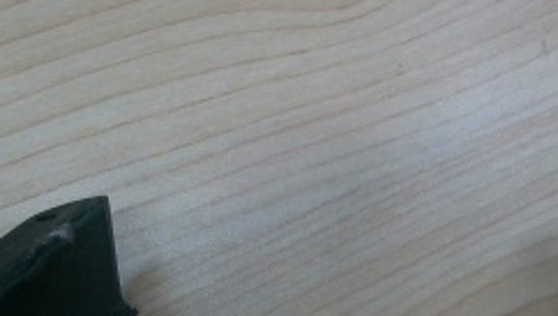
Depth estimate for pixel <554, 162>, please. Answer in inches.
4.3 in
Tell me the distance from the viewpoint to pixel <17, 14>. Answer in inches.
5.6 in
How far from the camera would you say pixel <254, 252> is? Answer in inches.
4.1 in
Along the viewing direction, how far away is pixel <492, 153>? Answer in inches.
4.4 in
